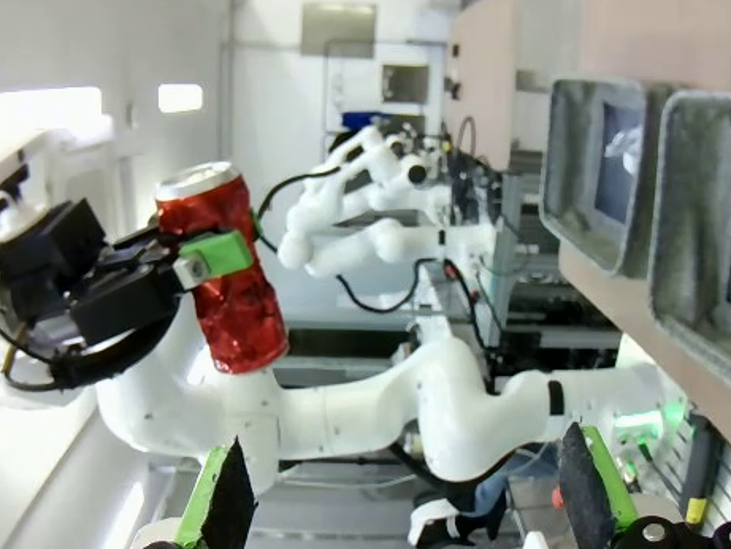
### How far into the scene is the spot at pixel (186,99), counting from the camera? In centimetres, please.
~443.1 cm

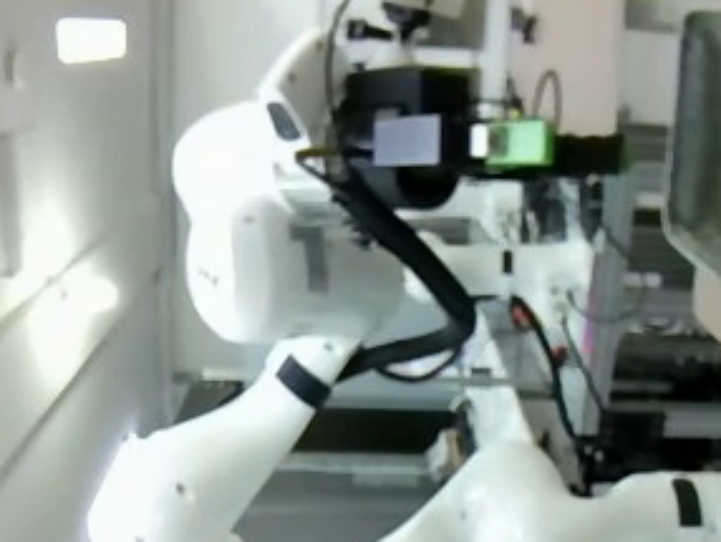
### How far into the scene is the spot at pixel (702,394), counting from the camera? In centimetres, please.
~212.1 cm

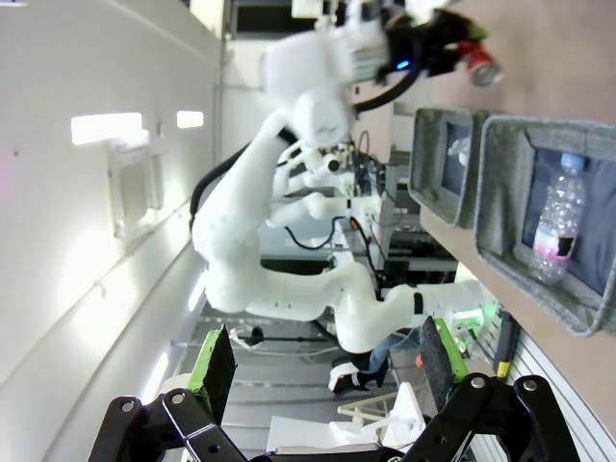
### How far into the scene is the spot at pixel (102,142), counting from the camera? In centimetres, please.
~220.4 cm

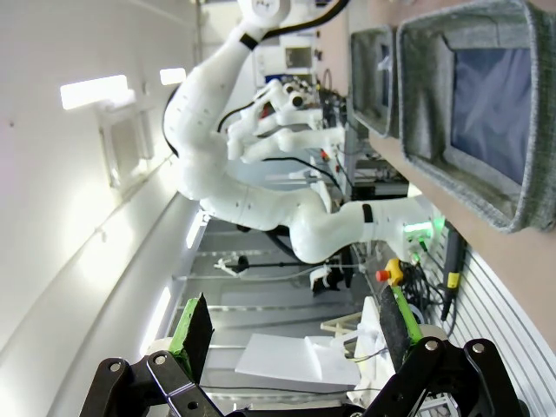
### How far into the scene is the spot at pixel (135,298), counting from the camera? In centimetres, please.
~275.5 cm

